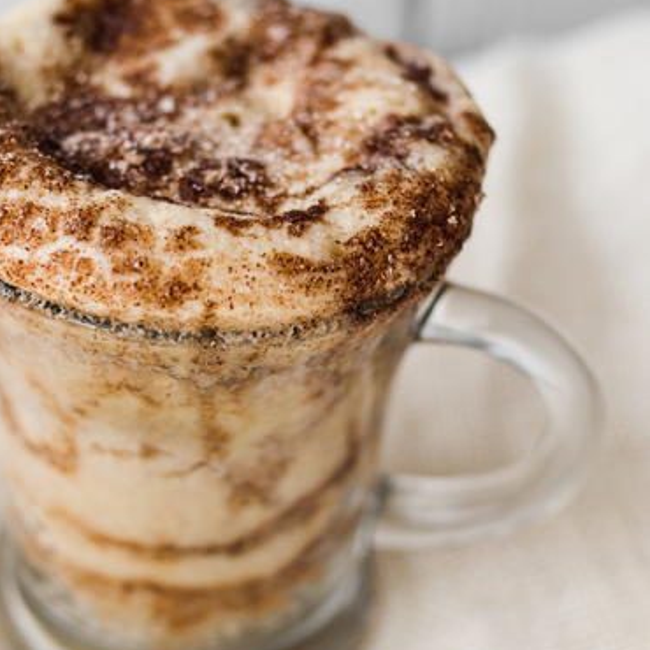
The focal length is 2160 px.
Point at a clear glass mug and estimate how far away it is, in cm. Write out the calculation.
Location: (232, 489)
Edges: (0, 541), (596, 410)
Size in the image = √((596 − 0)² + (541 − 410)²) = 610 px
True size ≈ 10.5 cm
Depth = focal length × true size ÷ size in the image = 2160 × 10.5 ÷ 610 = 37.2 cm
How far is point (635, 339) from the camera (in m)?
0.456
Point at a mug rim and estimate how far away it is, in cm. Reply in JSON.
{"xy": [174, 334], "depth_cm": 32.0}
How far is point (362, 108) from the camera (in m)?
0.358
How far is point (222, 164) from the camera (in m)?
0.351
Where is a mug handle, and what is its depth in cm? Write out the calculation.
Location: (524, 476)
Edges: (457, 543), (538, 318)
Size in the image = √((538 − 457)² + (543 − 318)²) = 239 px
True size ≈ 4.3 cm
Depth = focal length × true size ÷ size in the image = 2160 × 4.3 ÷ 239 = 38.9 cm
